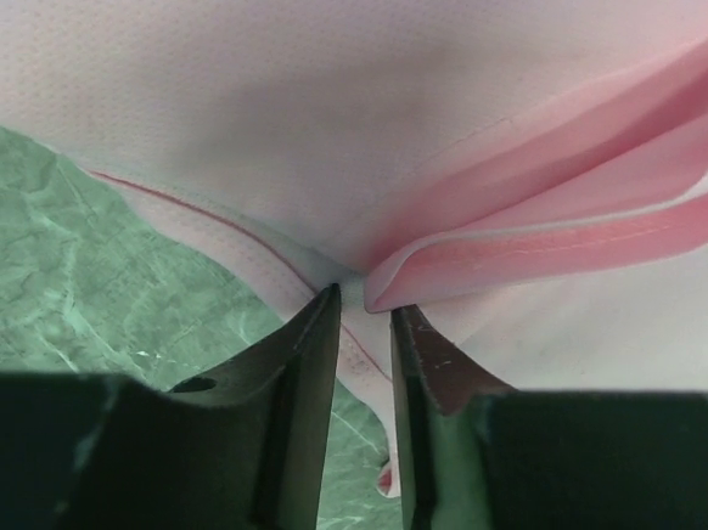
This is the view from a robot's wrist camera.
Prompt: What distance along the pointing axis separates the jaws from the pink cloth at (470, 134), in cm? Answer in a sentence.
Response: The along-axis distance from the fingertips to the pink cloth at (470, 134) works out to 2.6 cm.

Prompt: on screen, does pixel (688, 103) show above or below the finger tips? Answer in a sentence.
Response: In the shot, pixel (688, 103) is above the finger tips.

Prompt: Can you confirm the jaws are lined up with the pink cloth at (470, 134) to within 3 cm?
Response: Nope.

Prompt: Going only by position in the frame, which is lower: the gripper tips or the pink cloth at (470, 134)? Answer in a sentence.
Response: In the frame, the gripper tips appear lower than the pink cloth at (470, 134).

